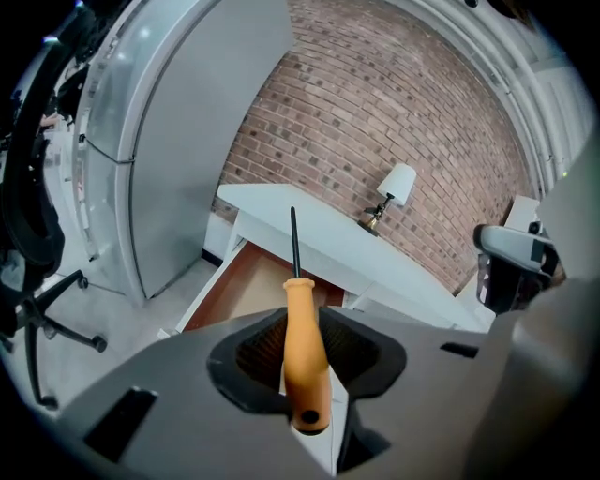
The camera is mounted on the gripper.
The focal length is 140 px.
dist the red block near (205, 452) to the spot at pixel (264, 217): no red block in view
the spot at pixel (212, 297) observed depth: 10.3 in
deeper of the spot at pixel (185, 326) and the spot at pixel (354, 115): the spot at pixel (354, 115)
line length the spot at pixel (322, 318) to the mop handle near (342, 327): not found
